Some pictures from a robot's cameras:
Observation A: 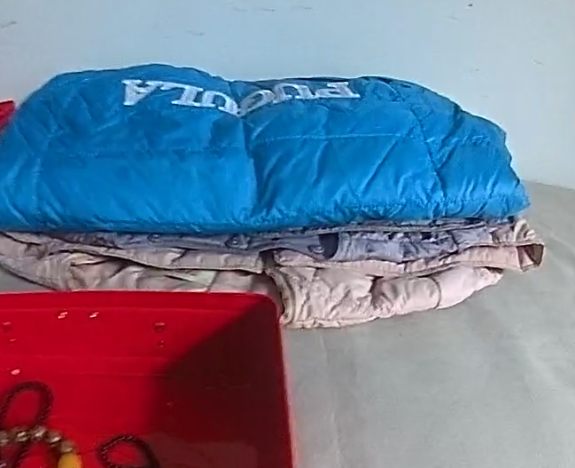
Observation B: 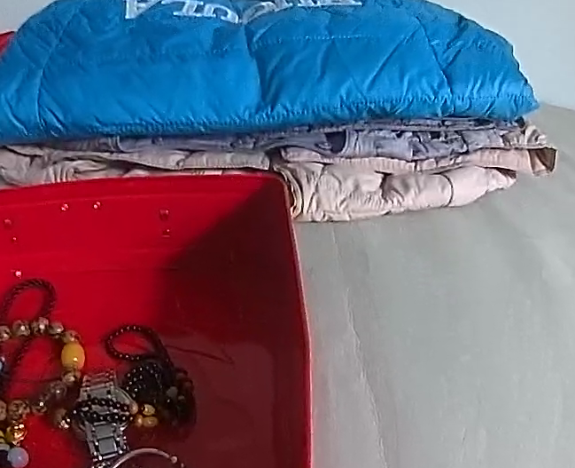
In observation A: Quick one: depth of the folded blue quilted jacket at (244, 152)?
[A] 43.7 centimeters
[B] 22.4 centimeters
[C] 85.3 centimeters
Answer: [A]
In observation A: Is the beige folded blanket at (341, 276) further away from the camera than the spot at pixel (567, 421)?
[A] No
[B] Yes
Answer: [B]
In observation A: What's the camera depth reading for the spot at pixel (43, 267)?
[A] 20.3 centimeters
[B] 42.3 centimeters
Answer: [B]
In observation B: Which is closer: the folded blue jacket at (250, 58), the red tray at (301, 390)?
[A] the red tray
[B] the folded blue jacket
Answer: [A]
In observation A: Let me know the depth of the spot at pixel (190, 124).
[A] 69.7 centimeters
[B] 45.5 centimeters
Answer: [B]
